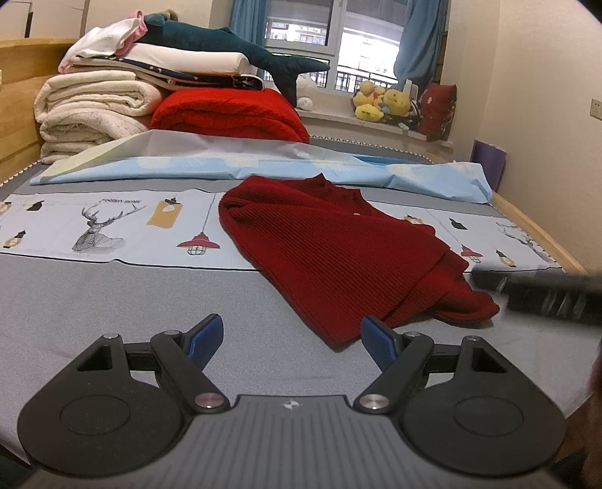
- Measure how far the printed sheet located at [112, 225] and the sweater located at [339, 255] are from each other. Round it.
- 47 cm or so.
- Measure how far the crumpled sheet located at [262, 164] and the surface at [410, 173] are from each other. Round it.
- 57 cm or so.
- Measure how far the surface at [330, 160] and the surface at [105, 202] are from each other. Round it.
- 77 cm or so.
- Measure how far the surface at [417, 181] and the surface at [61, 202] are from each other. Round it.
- 114 cm or so.
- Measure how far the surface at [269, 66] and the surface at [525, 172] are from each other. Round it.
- 140 cm or so.
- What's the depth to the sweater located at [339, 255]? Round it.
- I'd estimate 45 cm.
